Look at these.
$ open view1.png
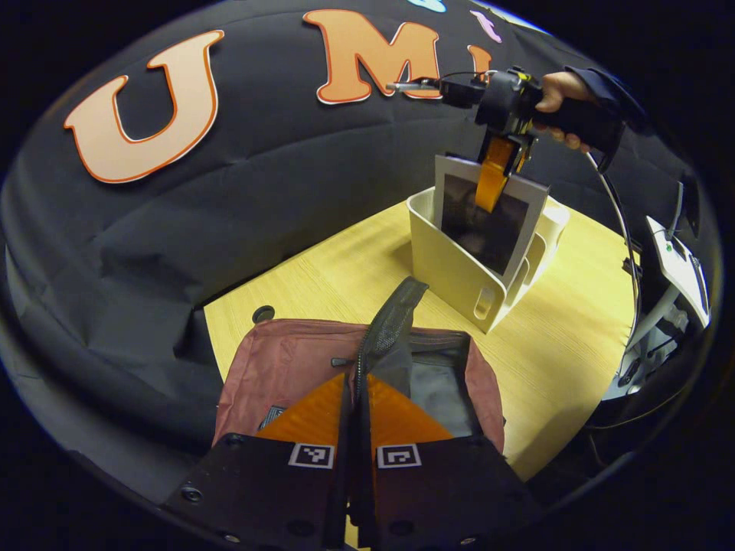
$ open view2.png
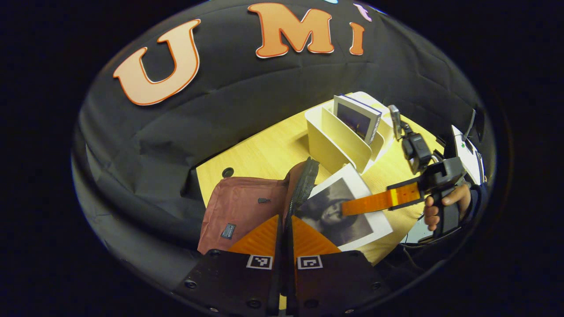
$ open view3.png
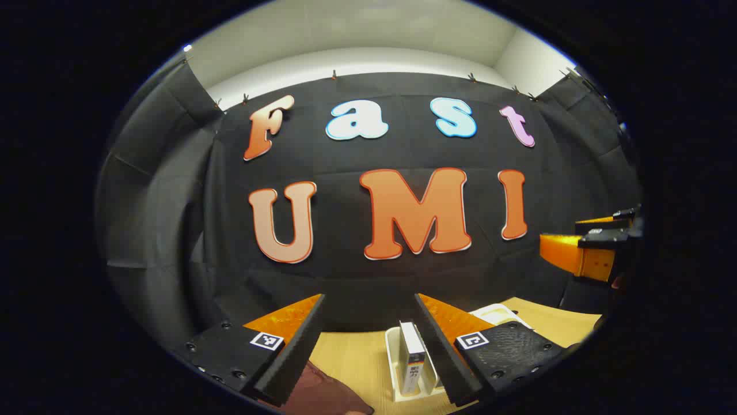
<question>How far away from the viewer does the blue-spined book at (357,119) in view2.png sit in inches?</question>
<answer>14.2 in</answer>
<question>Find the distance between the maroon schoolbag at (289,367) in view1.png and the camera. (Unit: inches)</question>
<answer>12.0 in</answer>
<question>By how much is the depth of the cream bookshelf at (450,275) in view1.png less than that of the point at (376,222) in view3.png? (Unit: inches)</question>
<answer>6.2 in</answer>
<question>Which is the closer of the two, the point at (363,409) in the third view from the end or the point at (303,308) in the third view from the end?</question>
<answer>the point at (363,409) in the third view from the end</answer>
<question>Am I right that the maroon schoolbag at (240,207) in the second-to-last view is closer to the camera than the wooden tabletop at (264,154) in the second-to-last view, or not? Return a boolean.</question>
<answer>true</answer>
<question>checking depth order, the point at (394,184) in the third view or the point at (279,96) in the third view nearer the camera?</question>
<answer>the point at (394,184) in the third view</answer>
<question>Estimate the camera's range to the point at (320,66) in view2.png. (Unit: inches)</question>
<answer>18.7 in</answer>
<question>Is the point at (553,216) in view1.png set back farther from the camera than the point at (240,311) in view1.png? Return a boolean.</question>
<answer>false</answer>
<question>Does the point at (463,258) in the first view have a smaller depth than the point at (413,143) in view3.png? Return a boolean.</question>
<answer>true</answer>
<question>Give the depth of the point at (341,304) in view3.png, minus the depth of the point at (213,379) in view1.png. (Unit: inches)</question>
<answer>7.5 in</answer>
